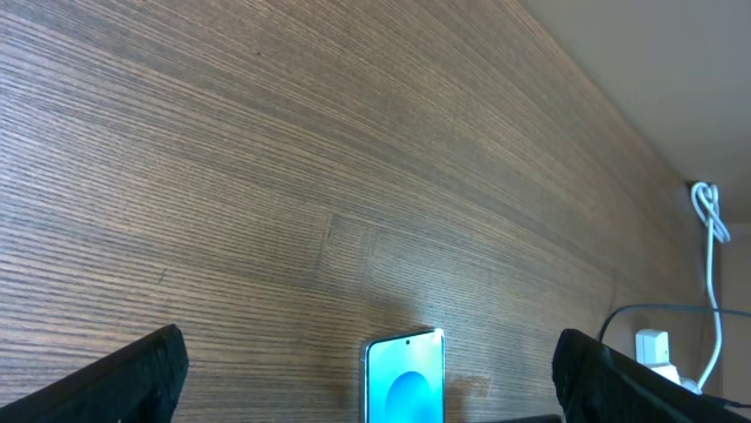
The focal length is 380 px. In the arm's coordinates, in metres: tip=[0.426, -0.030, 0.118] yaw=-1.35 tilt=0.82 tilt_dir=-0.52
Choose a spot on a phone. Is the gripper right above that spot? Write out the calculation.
Phone: pixel (403, 358)
Going straight down, the gripper lands at: (227, 298)
Gap right in the image ~ 0.118 m
Gap up in the image ~ -0.047 m
Image right, in the arm's axes = (cos(yaw), sin(yaw)) = (cos(-1.35), sin(-1.35)) = (0.219, -0.976)
Image up, in the arm's axes = (-sin(yaw), cos(yaw)) = (0.976, 0.219)
Move = gap right * image right + gap up * image up = 0.118 * (0.219, -0.976) + (-0.047) * (0.976, 0.219) = (-0.020, -0.125) m
Goal = tip + move = (0.426, -0.030) + (-0.020, -0.125) = (0.406, -0.155) m
Distance to move = sqrt((-0.020)**2 + (-0.125)**2) = 0.127 m
Lined up (within 0.02 m)? 0.127 >= 0.02, so no
